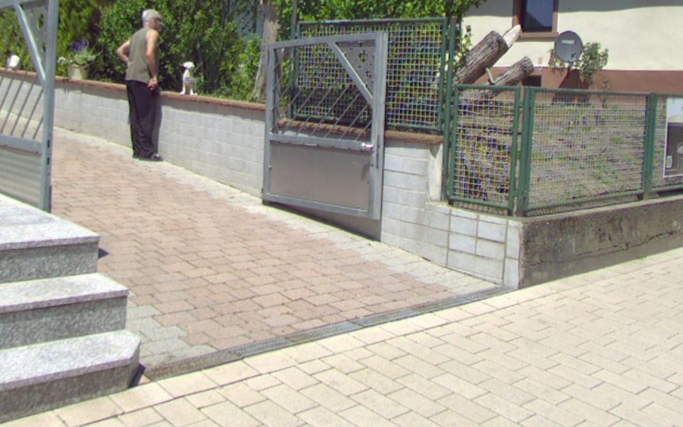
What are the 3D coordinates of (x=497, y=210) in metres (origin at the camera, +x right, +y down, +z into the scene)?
(1.10, -0.03, 5.78)

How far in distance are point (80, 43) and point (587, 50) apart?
1514 centimetres

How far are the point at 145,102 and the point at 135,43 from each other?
25.3 inches

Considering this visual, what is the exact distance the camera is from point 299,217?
673 centimetres

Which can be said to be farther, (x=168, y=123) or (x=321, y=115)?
(x=168, y=123)

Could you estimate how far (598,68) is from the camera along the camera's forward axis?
21138mm

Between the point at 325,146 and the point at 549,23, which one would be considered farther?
the point at 549,23

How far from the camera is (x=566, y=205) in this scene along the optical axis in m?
6.32

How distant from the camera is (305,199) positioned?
6848 mm

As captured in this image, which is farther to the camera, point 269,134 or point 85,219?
point 269,134

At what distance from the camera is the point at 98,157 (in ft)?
27.0

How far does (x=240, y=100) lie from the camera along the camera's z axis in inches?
330

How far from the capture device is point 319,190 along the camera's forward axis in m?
6.80

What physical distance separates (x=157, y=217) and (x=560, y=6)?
722 inches

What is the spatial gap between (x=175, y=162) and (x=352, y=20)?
283cm

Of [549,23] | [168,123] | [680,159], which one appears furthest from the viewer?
[549,23]

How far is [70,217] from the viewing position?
5793mm

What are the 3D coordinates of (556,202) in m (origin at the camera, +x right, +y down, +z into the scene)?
(1.58, -0.09, 6.04)

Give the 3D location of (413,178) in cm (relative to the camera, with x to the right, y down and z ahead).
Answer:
(55, -27, 622)

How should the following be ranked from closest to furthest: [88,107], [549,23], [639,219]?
1. [639,219]
2. [88,107]
3. [549,23]

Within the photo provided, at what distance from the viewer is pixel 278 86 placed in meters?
7.12

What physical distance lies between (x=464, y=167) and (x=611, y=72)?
55.6 ft

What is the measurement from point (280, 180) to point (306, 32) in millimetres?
1319
